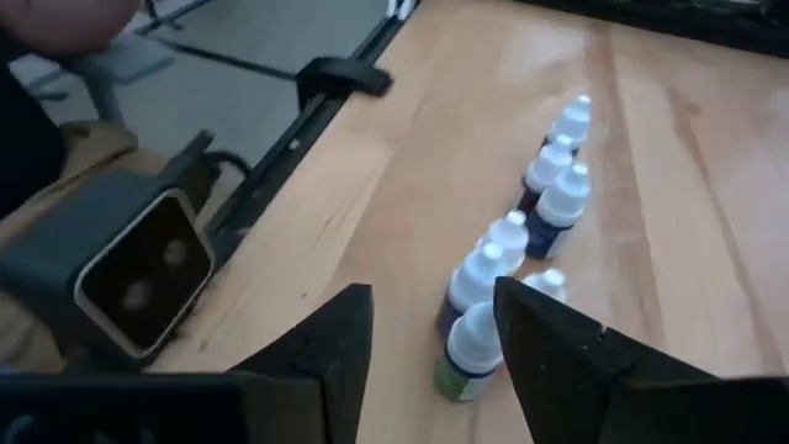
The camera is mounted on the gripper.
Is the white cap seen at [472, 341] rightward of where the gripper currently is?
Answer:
yes
